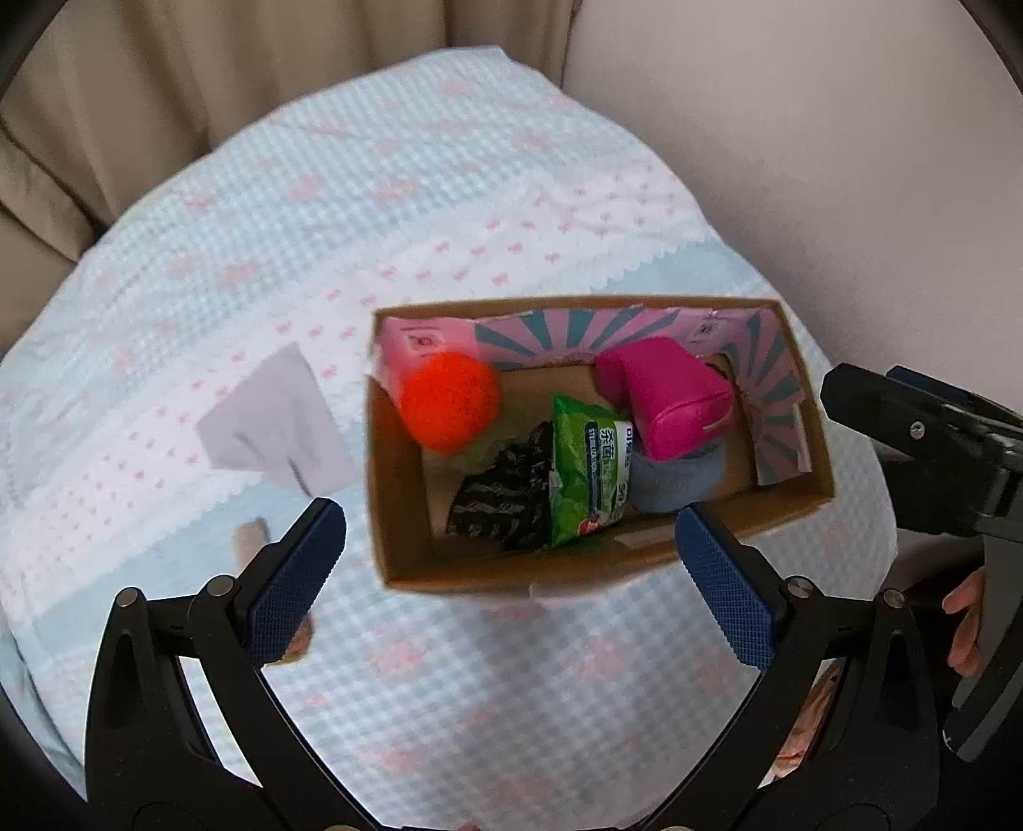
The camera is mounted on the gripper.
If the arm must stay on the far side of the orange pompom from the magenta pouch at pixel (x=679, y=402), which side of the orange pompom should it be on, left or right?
left
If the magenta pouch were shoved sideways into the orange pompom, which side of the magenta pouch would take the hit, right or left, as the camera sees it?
left
